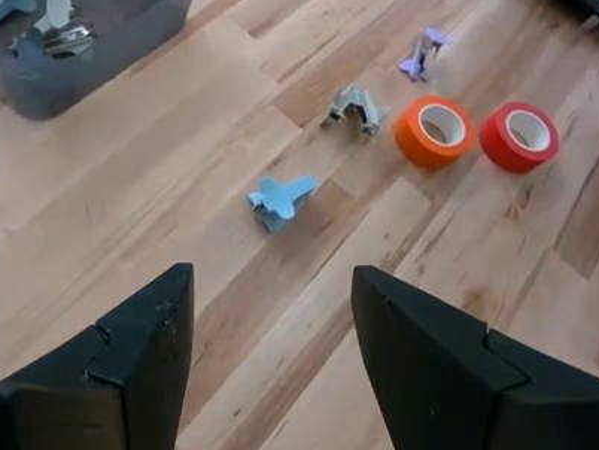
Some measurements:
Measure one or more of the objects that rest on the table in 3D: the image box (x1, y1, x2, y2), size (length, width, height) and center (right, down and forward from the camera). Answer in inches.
orange tape roll: [393, 95, 475, 170]; [2.6, 2.3, 1.0]; [4.5, -3.1, 17.6] in

